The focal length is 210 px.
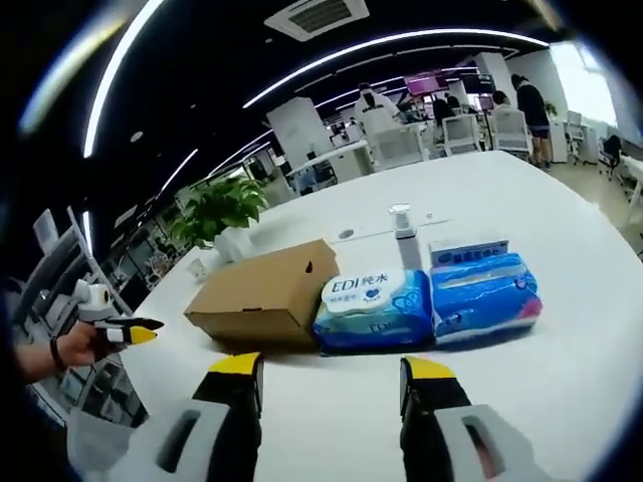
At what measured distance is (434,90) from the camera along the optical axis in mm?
2169

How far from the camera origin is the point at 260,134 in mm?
4912

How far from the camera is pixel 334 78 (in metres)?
4.17

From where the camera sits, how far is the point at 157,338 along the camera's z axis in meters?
0.51

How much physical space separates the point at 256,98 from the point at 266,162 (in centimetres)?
213.5

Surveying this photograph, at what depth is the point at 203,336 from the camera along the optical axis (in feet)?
1.37

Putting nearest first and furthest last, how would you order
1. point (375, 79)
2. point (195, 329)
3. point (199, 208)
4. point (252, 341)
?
point (252, 341) → point (195, 329) → point (199, 208) → point (375, 79)

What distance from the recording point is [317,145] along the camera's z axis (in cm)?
488.1

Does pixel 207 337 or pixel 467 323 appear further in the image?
pixel 207 337

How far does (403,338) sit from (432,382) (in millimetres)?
156

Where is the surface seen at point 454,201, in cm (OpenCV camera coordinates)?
(30.8, -14.4, 45.2)

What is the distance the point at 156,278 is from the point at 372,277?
551.1cm

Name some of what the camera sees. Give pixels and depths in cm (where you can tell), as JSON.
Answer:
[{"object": "pump bottle", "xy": [404, 233], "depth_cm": 26.9}, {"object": "box", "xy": [263, 290], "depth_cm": 28.3}, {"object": "counter", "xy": [563, 363]}, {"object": "plant", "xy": [223, 213], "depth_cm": 64.8}, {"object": "wipes pack", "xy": [370, 306], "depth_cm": 21.9}]

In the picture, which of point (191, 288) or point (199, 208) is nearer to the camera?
point (199, 208)

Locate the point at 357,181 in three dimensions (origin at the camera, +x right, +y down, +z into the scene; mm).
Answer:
(124, -370, 959)

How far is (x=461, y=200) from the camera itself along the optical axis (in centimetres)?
44.4

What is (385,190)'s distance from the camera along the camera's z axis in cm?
70.3

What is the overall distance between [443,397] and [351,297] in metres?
0.18
